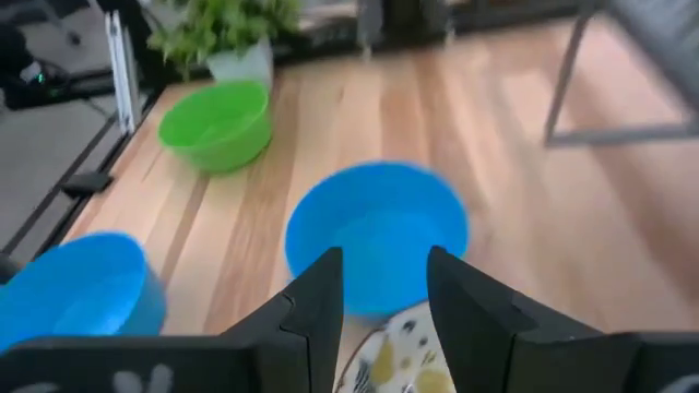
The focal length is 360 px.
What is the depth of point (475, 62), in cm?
41.1
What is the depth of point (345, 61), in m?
0.47
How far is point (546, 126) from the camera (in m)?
0.31
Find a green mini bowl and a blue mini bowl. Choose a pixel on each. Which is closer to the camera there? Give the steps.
Green mini bowl: at (214, 131), depth ≈ 40.9 cm
Blue mini bowl: at (382, 211), depth ≈ 29.4 cm
Compare the depths: 29.4 < 40.9
Closer to the camera: blue mini bowl
